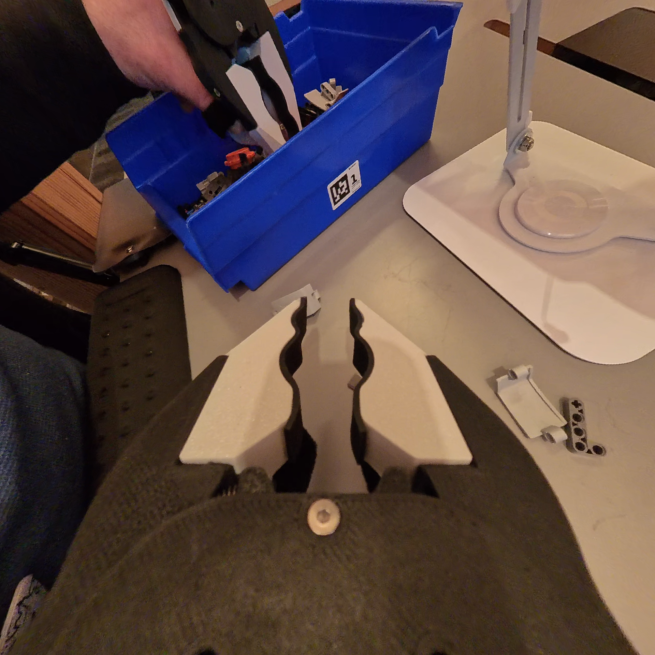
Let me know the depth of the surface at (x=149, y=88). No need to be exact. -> 25 cm
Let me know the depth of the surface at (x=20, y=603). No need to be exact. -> 15 cm
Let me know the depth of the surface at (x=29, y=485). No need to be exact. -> 18 cm
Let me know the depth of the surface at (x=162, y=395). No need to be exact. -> 23 cm
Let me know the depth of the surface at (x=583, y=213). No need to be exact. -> 22 cm
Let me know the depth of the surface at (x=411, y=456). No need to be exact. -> 6 cm
